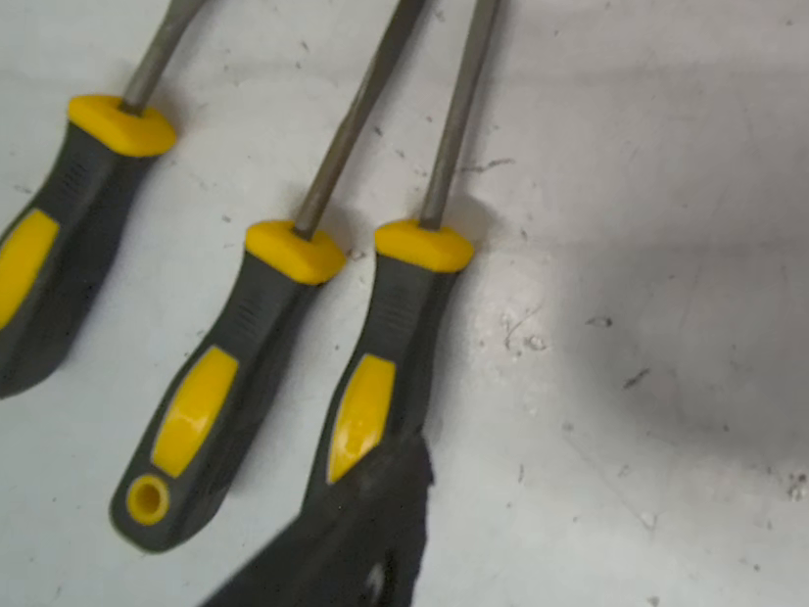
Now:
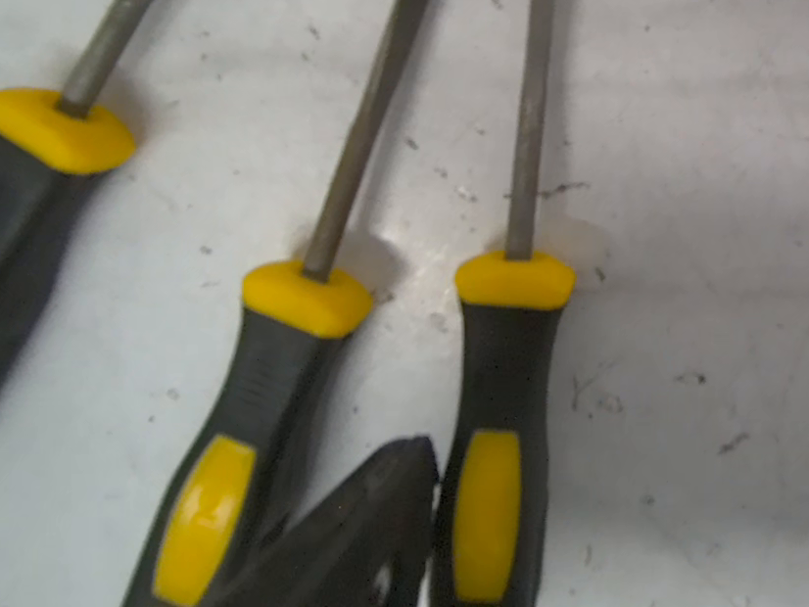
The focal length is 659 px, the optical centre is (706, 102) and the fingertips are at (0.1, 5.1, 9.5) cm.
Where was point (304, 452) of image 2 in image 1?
[277, 372]
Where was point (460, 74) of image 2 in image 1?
[421, 74]
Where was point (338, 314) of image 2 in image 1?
[314, 266]
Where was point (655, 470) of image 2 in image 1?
[574, 401]
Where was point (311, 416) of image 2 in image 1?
[285, 344]
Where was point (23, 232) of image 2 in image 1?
[95, 201]
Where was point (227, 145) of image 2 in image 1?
[242, 136]
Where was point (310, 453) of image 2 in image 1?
[283, 374]
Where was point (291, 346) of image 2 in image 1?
[277, 286]
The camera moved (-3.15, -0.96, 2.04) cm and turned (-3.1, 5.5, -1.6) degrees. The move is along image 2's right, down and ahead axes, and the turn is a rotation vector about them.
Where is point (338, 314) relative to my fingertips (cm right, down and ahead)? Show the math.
Match in image 1: (314, 266)
Lens distortion: small
Corrected for the turn = (314, 266) rotated by (3.1, -5.5, 1.6) degrees = (224, 226)
Disparity in x = 224 - 338 = -114 px
Pixels from centre = 224 - 706 = -482 px
Depth = (focal length * move right - pixels from centre * move ahead) / disparity = (659 * (-3.15) - (-482) * 2.04) / (-114) = (-2075.85 - (-983.28)) / (-114) = -1092.57 / (-114) = 9.6 cm
Right of the camera: about -5.4 cm
Down from the camera: about 2.9 cm
From the fingertips = (right, down, depth) - fingertips = (-5.4, 2.9, 9.6) - (0.1, 5.1, 9.5) = (-5.5, -2.2, 0.1) cm
Is that point where the fingertips would close? no
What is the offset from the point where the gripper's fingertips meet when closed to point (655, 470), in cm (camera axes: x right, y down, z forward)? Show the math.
Match in image 1: (574, 401)
Lens distortion: small
Corrected for the turn = (574, 401) rotated by (3.1, -5.5, 1.6) degrees = (503, 361)
Disparity in x = 503 - 655 = -152 px
Pixels from centre = 503 - 706 = -203 px
Depth = (focal length * move right - pixels from centre * move ahead) / disparity = (659 * (-3.15) - (-203) * 2.04) / (-152) = (-2075.85 - (-414.12)) / (-152) = -1661.73 / (-152) = 10.9 cm
Right of the camera: about -0.8 cm
Down from the camera: about 5.6 cm
From the fingertips = (right, down, depth) - fingertips = (-0.8, 5.6, 10.9) - (0.1, 5.1, 9.5) = (-0.9, 0.5, 1.4) cm
Is that point where the fingertips would close? maybe
